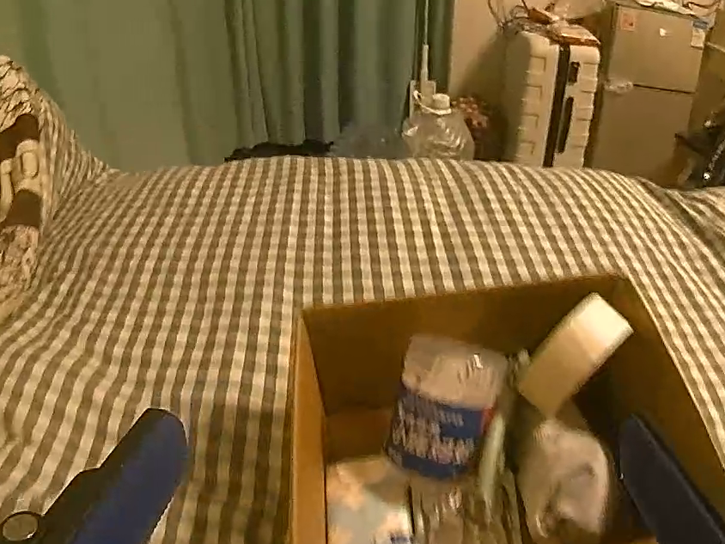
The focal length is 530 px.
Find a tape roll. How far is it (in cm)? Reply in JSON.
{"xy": [573, 351], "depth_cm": 28.5}
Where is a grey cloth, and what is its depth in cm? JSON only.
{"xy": [564, 489], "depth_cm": 26.1}
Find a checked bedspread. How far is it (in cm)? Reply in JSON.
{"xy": [217, 261], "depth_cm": 50.2}
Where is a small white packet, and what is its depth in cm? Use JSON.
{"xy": [367, 515], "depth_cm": 29.4}
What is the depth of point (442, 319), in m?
0.335
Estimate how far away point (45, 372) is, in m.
0.336
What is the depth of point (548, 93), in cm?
170.1
